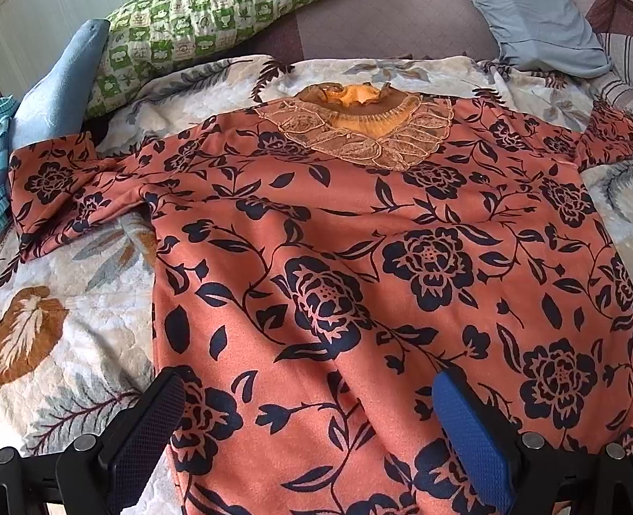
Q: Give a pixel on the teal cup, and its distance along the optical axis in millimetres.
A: This photo doesn't show any teal cup.
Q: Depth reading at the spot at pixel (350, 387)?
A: 201 millimetres
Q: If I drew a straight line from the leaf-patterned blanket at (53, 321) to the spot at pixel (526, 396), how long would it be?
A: 462 millimetres
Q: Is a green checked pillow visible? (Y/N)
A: Y
